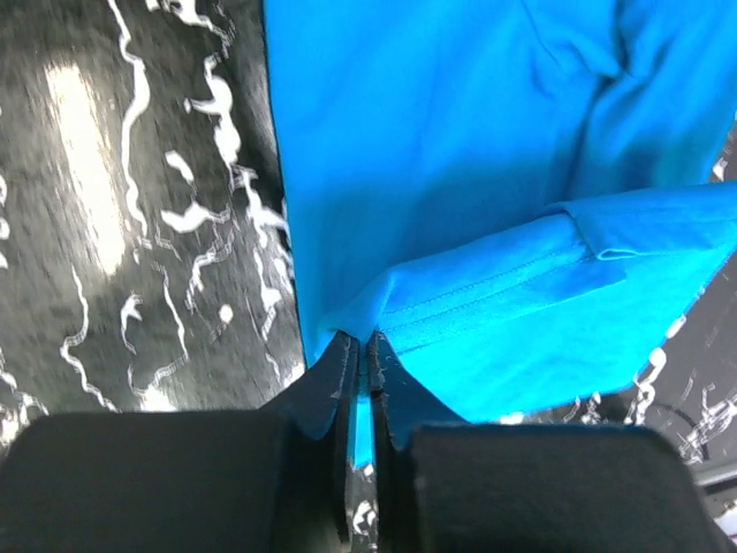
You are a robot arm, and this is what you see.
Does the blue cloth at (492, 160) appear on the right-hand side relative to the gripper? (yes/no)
Yes
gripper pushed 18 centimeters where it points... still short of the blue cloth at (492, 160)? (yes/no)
No
